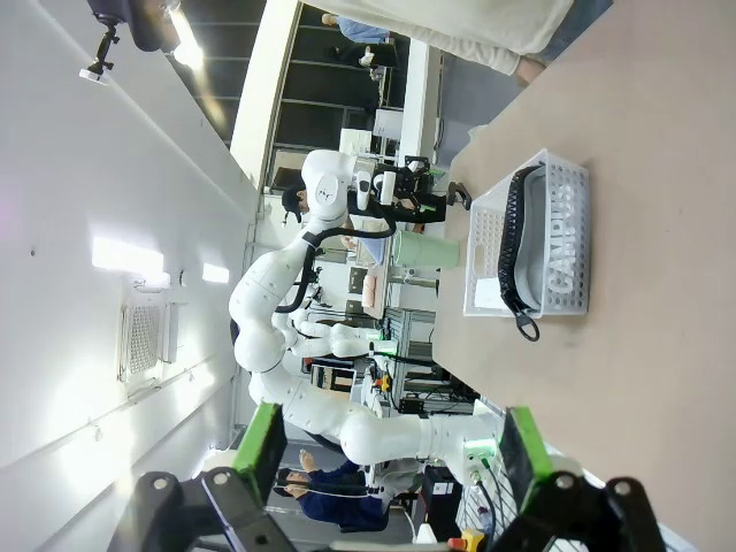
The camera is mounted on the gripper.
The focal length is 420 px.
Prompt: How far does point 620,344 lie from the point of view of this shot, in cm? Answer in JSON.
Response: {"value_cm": 46}

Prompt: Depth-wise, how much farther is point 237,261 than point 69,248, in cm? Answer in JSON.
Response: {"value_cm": 384}

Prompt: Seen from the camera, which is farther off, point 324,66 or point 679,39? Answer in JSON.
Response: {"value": "point 324,66"}

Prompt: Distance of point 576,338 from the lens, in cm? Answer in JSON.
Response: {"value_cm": 59}

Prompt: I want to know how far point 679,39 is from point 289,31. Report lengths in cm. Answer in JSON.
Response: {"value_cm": 610}

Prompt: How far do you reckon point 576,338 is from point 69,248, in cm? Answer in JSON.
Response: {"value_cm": 339}

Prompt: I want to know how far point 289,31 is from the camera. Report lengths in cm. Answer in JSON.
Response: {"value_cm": 515}

